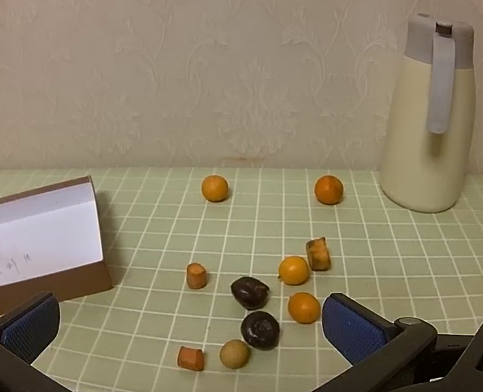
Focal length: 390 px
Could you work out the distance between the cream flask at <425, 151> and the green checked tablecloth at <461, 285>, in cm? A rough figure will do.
18 cm

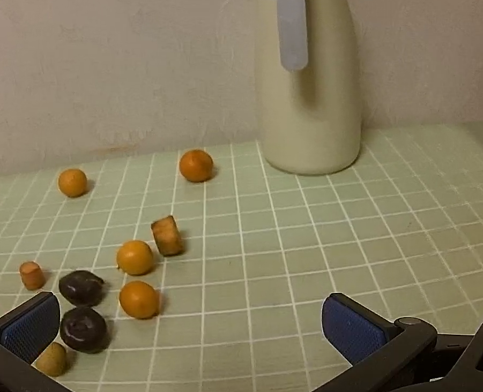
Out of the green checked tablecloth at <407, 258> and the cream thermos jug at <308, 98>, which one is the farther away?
the cream thermos jug

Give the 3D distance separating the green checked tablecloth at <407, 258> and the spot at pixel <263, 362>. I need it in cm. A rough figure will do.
17 cm

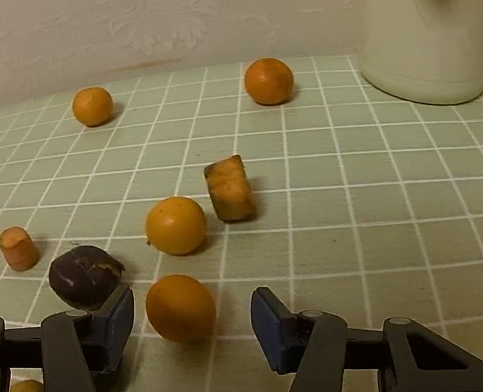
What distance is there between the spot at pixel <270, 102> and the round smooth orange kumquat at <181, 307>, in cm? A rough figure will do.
22 cm

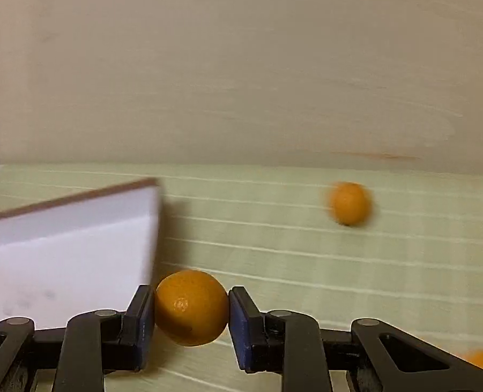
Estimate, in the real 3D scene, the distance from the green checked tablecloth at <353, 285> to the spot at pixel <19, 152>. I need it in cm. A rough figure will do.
64 cm

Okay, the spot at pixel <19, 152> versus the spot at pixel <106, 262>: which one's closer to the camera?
the spot at pixel <106, 262>

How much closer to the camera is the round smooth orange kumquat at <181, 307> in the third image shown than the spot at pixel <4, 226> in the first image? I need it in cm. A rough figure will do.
38 cm

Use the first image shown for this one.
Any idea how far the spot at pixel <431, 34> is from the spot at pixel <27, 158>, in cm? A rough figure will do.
74 cm

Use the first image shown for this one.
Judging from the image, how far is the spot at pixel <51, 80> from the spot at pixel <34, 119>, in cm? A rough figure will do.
9 cm

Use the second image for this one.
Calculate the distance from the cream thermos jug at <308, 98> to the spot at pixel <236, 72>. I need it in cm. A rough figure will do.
16 cm

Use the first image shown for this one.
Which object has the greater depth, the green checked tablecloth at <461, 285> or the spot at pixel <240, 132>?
the spot at pixel <240, 132>

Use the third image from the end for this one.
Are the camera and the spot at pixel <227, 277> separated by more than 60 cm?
no

